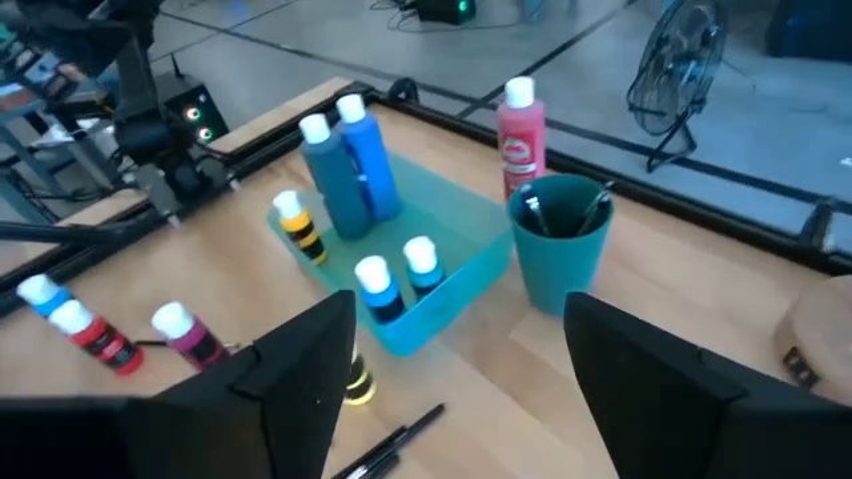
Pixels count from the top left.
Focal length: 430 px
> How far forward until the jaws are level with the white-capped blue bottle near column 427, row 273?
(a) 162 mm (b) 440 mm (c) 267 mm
(c)
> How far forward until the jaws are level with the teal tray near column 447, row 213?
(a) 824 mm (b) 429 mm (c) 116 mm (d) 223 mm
(b)
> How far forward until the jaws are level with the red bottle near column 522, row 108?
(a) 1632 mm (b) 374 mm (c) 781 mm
(b)
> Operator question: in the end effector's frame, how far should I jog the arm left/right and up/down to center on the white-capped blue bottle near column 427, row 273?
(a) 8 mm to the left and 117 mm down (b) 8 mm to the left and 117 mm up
(a)
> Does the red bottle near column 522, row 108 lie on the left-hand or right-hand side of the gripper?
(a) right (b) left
(a)
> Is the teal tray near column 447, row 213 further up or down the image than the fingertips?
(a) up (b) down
(a)
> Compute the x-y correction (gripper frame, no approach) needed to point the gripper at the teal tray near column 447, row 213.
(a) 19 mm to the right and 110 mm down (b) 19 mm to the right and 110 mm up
(a)
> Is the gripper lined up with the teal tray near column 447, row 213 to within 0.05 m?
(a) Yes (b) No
(b)
